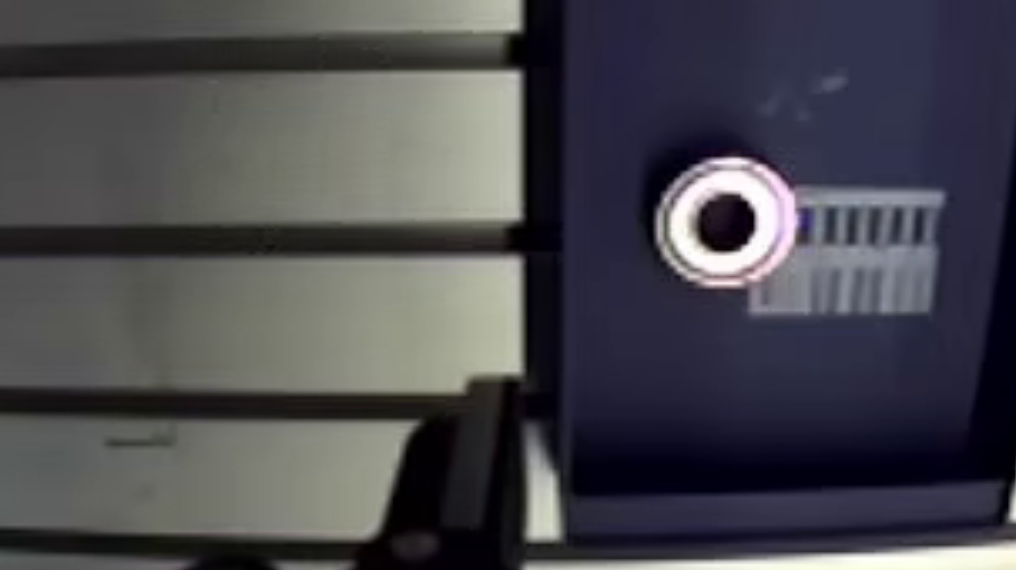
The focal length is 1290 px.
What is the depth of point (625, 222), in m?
0.33
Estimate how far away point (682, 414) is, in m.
0.35
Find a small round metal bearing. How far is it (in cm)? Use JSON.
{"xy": [725, 216], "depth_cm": 32.4}
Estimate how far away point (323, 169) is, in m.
0.32
